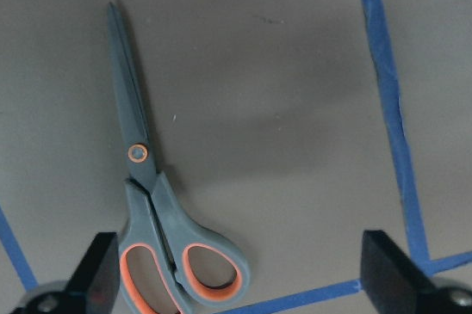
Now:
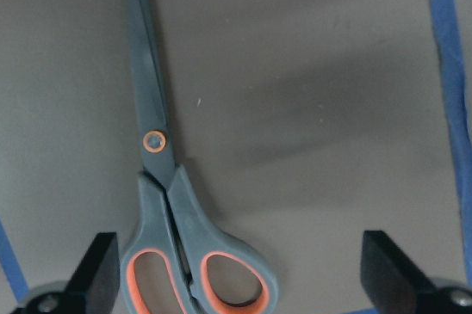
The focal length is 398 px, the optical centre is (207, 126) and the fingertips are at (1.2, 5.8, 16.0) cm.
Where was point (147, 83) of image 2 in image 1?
[129, 105]
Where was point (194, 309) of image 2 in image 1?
[179, 293]
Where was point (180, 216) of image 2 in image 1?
[163, 215]
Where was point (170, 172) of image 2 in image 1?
[152, 178]
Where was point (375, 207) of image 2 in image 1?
[330, 200]
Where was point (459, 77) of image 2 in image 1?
[394, 89]
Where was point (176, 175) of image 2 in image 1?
[157, 181]
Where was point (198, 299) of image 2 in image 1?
[182, 284]
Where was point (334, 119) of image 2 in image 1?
[290, 127]
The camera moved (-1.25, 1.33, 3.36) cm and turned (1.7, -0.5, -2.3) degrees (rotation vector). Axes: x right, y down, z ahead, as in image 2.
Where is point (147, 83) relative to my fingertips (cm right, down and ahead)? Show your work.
Match in image 1: (129, 105)
Lens distortion: small
Without the rotation = (129, 105) rotated by (-1.7, 0.5, 2.3) degrees = (133, 114)
Shift in y = 114 − 83 = 31 px
Pixels from centre = 114 − 126 = -12 px
Depth = (focal length × move down − pixels from centre × move ahead) ÷ shift = (398 × 1.33 − (-12) × 3.36) ÷ 31 = (529.34 − (-40.32)) ÷ 31 = 569.66 ÷ 31 = 18.4 cm
Right of the camera = (x − centre x) × depth ÷ focal length = (147 − 207) × 18.4 ÷ 398 = -2.8 cm
Down from the camera = (y − centre y) × depth ÷ focal length = (83 − 126) × 18.4 ÷ 398 = -2.0 cm
From the fingertips = (right, down, depth) − fingertips = (-2.8, -2.0, 18.4) − (1.2, 5.8, 16.0) = (-4.0, -7.8, 2.4) cm
Would closing now pinch that exact spot? no
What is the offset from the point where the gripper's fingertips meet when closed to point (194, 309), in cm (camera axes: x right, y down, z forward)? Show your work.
Match in image 1: (179, 293)
Lens distortion: small
Without the rotation = (179, 293) rotated by (-1.7, 0.5, 2.3) degrees = (175, 306)
Shift in x = 175 − 194 = -19 px
Pixels from centre = 175 − 207 = -32 px
Depth = (focal length × move right − pixels from centre × move ahead) ÷ shift = (398 × (-1.25) − (-32) × 3.36) ÷ (-19) = (-497.5 − (-107.52)) ÷ (-19) = -389.98 ÷ (-19) = 20.5 cm
Right of the camera = (x − centre x) × depth ÷ focal length = (194 − 207) × 20.5 ÷ 398 = -0.7 cm
Down from the camera = (y − centre y) × depth ÷ focal length = (309 − 126) × 20.5 ÷ 398 = 9.4 cm
From the fingertips = (right, down, depth) − fingertips = (-0.7, 9.4, 20.5) − (1.2, 5.8, 16.0) = (-1.9, 3.6, 4.5) cm
Would closing now pinch that exact spot? no
